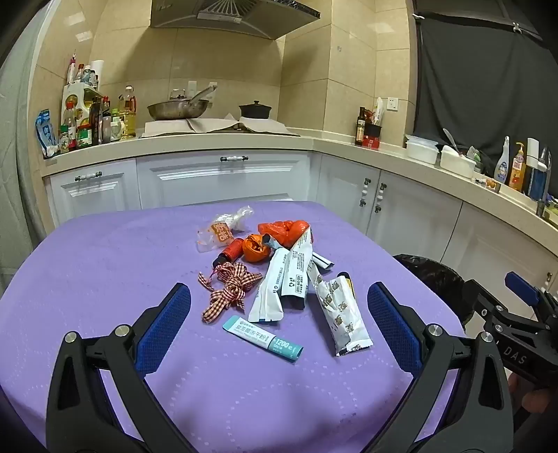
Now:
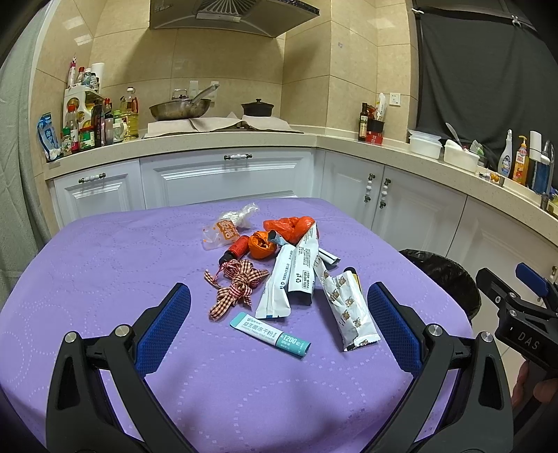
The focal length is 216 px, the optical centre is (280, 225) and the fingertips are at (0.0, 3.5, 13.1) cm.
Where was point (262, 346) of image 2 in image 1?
[254, 349]
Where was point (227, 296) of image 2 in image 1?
[220, 299]
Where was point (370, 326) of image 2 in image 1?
[363, 331]
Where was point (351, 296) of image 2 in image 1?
[344, 301]
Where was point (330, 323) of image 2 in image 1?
[323, 328]
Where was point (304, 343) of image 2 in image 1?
[297, 347]
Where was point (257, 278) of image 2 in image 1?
[250, 281]
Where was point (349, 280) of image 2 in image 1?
[343, 285]
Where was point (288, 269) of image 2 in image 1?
[282, 273]
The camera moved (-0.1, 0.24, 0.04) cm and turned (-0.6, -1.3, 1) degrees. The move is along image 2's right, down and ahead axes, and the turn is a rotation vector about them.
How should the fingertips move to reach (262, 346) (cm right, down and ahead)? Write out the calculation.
Match in image 1: (254, 349)
Lens distortion: too large to triangulate
Estimated depth ~ 19.8 cm
Right of the camera ~ -1.9 cm
Down from the camera ~ 12.5 cm
From the fingertips = (right, down, depth) - fingertips = (-1.9, 12.5, 19.8) - (0.0, 3.5, 13.1) = (-1.9, 9.0, 6.7) cm
Would the fingertips close on that exact spot? no
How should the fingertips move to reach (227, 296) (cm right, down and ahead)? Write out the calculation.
Match in image 1: (220, 299)
Lens distortion: small
Without the rotation = (220, 299) rotated by (0.6, 1.3, -1) degrees = (227, 297)
Shift in y = 297 - 296 = 1 px, too small to triangulate
Estimated depth ~ 24.1 cm
Right of the camera ~ -6.3 cm
Down from the camera ~ 8.4 cm
From the fingertips = (right, down, depth) - fingertips = (-6.3, 8.4, 24.1) - (0.0, 3.5, 13.1) = (-6.3, 4.9, 11.0) cm
Would the fingertips close on that exact spot? no
